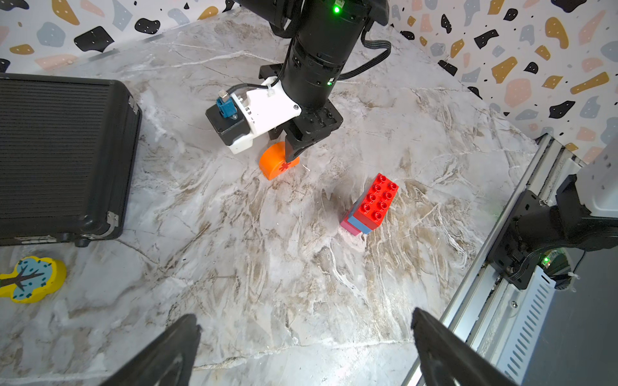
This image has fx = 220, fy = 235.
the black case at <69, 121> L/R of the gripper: left
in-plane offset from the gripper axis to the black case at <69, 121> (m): 0.299 left, then 0.048 up
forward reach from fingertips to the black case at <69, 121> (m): 0.226
